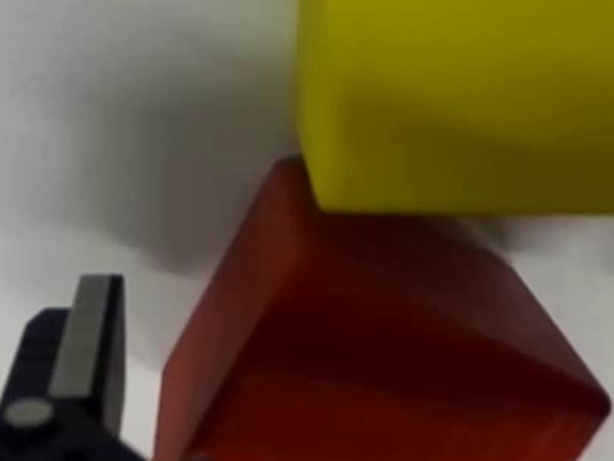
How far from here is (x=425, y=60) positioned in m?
0.125

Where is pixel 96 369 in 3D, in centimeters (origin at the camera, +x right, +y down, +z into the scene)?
(-2.7, 1.8, 12.6)

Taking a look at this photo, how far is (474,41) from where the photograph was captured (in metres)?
0.124

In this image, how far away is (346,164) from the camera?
5.06 inches

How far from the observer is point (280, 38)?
0.563 ft

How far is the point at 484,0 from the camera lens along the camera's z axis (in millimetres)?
123

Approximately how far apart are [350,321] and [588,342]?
7.3 centimetres

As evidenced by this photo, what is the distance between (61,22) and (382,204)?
0.071 metres

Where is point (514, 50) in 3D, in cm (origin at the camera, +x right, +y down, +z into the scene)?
(2.5, -2.2, 12.5)

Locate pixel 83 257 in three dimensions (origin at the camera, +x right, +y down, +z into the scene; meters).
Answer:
(-0.041, 0.005, 0.182)

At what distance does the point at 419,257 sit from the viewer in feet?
0.520

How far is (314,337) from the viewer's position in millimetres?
139

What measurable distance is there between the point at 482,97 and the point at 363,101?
0.58 inches

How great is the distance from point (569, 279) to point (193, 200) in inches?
2.79

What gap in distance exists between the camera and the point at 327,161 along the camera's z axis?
12.9 cm

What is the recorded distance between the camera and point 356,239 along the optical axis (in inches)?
5.97

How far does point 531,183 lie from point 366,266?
0.087ft
